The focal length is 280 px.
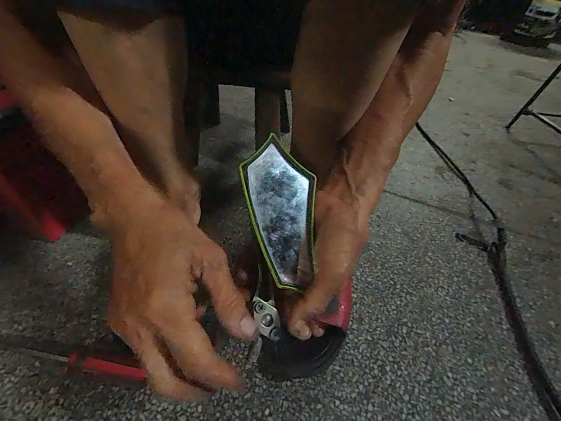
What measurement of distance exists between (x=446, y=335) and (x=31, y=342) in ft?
1.552

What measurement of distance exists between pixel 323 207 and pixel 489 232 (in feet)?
1.240

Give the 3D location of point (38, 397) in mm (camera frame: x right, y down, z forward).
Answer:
(-231, 179, 263)

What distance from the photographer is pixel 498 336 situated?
0.342m

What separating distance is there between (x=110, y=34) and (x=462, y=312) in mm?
472

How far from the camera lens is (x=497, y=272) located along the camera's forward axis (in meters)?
0.403

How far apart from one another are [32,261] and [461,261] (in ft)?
1.986

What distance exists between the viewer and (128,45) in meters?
0.202

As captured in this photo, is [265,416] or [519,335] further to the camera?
[519,335]

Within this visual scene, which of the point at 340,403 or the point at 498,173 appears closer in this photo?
the point at 340,403

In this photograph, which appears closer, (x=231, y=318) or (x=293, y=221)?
(x=231, y=318)

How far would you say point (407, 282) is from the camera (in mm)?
388

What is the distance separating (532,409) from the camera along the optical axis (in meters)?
0.289

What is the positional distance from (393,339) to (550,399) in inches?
6.66

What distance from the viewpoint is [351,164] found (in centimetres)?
24.6

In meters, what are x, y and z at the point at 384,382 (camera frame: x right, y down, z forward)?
(0.112, 0.184, 0.296)

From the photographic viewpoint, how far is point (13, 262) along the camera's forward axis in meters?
0.355

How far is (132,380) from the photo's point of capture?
10.91 inches

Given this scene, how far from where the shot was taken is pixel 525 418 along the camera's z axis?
0.284m

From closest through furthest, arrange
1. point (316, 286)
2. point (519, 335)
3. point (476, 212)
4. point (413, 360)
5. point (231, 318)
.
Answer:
point (231, 318), point (316, 286), point (413, 360), point (519, 335), point (476, 212)

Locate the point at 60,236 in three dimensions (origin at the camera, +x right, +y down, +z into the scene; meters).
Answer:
(-0.314, 0.037, 0.392)

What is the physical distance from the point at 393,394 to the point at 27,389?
0.366 m

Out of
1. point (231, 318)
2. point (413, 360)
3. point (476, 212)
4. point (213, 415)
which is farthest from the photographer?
point (476, 212)
